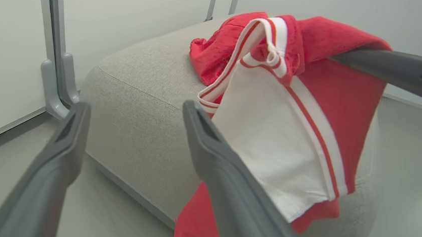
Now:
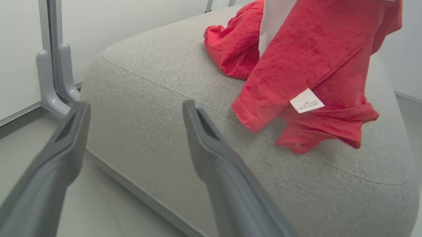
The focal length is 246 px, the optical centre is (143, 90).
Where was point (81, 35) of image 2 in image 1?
[83, 45]
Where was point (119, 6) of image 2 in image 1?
[119, 17]
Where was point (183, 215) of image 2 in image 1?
[168, 212]
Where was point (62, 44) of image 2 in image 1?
[65, 54]
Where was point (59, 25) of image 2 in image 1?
[62, 36]
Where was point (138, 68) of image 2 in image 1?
[128, 78]
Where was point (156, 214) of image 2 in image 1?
[149, 213]
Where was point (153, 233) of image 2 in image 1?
[145, 230]
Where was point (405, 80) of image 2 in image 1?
hidden
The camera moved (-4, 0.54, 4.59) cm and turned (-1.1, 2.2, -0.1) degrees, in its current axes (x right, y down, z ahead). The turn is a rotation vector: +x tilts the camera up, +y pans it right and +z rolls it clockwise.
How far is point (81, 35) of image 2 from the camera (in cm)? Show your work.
Same point in image 1: (83, 45)
Lens distortion: small
With the camera's turn undone = (83, 45) rotated by (1.1, -2.2, 0.1) degrees = (73, 39)
Disparity in x = 73 - 81 = -8 px, too small to triangulate
Depth by eye ~ 80.0 cm
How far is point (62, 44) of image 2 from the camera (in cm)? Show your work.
Same point in image 1: (65, 54)
Lens distortion: small
With the camera's turn undone = (65, 54) rotated by (1.1, -2.2, 0.1) degrees = (54, 49)
Disparity in x = 54 - 62 = -8 px, too small to triangulate
Depth by eye ~ 74.8 cm
